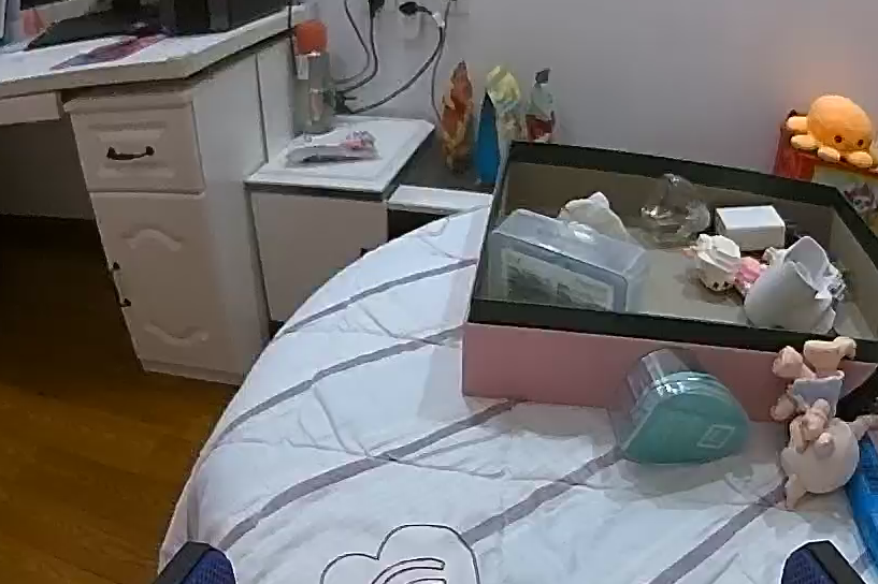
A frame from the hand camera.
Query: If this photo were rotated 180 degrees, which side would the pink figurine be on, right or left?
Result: left
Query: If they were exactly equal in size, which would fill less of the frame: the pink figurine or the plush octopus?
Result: the plush octopus
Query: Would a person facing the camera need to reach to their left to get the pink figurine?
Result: yes
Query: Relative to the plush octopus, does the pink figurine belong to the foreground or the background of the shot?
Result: the foreground
